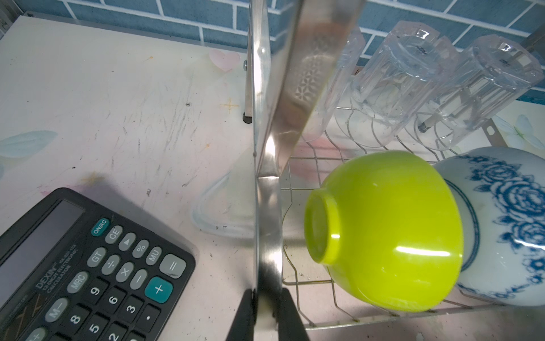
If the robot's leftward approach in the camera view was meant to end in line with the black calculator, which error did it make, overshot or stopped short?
Stopped short.
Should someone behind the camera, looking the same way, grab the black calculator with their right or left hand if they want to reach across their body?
Right.
